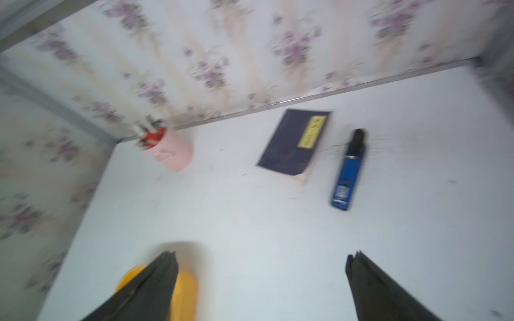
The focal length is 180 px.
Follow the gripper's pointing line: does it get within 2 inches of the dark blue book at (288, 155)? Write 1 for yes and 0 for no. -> 0
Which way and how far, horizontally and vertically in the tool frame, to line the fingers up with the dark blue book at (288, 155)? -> The sideways and vertical offset from the gripper's axis to the dark blue book at (288, 155) is 7.1 centimeters to the right and 9.9 centimeters down.
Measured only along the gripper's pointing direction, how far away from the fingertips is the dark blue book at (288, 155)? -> The axial distance from the jaws to the dark blue book at (288, 155) is 33.3 centimeters.
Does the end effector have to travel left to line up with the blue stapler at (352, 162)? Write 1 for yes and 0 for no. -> 0
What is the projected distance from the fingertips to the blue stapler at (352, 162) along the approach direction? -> For the fingertips to be even with the blue stapler at (352, 162), the arm must advance 25.9 centimeters.
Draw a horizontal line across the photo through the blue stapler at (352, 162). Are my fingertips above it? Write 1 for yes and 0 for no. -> 0.
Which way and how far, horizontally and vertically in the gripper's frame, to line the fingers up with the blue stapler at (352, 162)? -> The alignment correction needed for the blue stapler at (352, 162) in the gripper's frame is 18.7 centimeters to the right and 7.8 centimeters down.
